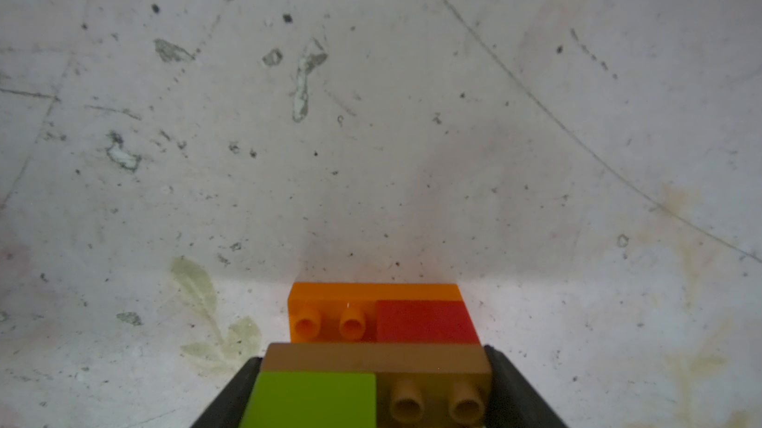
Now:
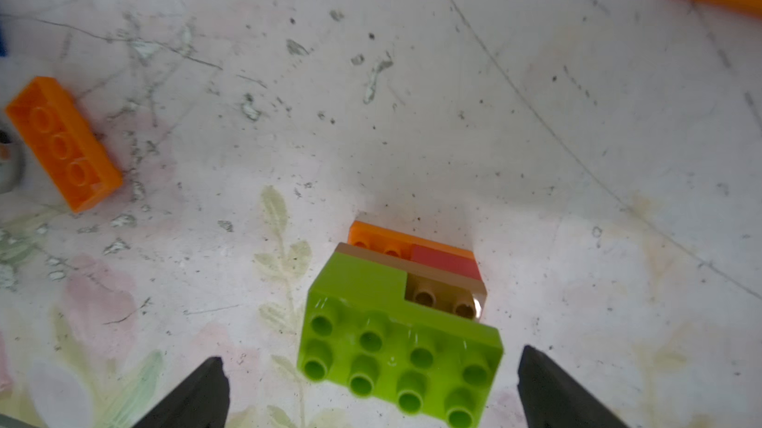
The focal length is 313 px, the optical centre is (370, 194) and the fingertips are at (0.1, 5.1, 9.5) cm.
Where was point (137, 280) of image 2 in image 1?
[20, 409]
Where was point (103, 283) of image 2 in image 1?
out of view
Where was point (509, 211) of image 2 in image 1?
[513, 234]
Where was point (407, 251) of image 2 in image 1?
[373, 317]
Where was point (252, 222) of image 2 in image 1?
[167, 308]
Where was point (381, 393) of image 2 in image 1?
out of view
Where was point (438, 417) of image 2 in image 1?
out of view
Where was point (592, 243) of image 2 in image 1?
[617, 255]
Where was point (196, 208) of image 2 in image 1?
[80, 303]
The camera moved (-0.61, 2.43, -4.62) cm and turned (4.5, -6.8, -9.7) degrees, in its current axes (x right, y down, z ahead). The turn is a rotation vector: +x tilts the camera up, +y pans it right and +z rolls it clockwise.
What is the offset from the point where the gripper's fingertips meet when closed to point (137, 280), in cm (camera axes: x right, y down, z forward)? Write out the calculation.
Match in image 1: (20, 409)
Lens distortion: small
With the camera's turn undone = (20, 409) rotated by (-4.5, 6.8, 9.7) degrees = (51, 362)
Shift in x = 51 - 137 = -86 px
Pixels from centre = 51 - 370 = -319 px
Depth = (focal length × move right - pixels from centre × move ahead) / shift = (313 × (-0.61) - (-319) × (-4.62)) / (-86) = (-190.93 - 1473.78) / (-86) = -1664.71 / (-86) = 19.4 cm
Right of the camera ≈ -14.6 cm
Down from the camera ≈ 5.0 cm
From the fingertips = (right, down, depth) - fingertips = (-14.6, 5.0, 19.4) - (0.1, 5.1, 9.5) = (-14.7, -0.1, 9.9) cm
Between the fingers? no
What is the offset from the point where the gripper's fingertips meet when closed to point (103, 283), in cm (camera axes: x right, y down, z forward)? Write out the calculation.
Match in image 1: out of view, so can't triangulate
Estimated depth ≈ 20.5 cm
Right of the camera ≈ -17.6 cm
Down from the camera ≈ 5.5 cm
From the fingertips = (right, down, depth) - fingertips = (-17.6, 5.5, 20.5) - (0.1, 5.1, 9.5) = (-17.7, 0.4, 11.0) cm
Between the fingers? no
